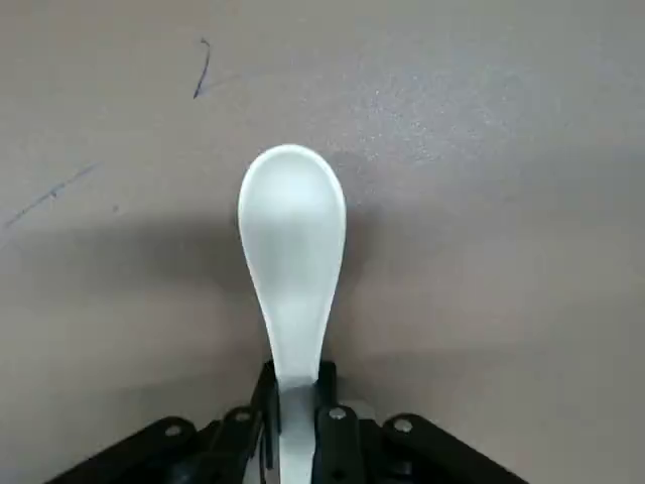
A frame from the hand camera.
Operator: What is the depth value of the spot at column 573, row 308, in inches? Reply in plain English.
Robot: In camera coordinates, the spot at column 573, row 308 has a depth of 5.8 inches.
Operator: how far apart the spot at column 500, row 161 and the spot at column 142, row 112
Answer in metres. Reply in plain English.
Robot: Going straight from the spot at column 500, row 161 to the spot at column 142, row 112 covers 0.129 metres.
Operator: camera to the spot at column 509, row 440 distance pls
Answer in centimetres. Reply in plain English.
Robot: In this image, the depth of the spot at column 509, row 440 is roughly 15.4 centimetres.
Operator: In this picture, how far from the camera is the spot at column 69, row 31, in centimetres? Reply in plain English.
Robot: From the viewpoint of this photo, the spot at column 69, row 31 is 13.5 centimetres away.
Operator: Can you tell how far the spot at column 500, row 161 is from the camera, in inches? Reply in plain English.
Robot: In camera coordinates, the spot at column 500, row 161 has a depth of 5.5 inches.
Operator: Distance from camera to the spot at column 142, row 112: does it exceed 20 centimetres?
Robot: no
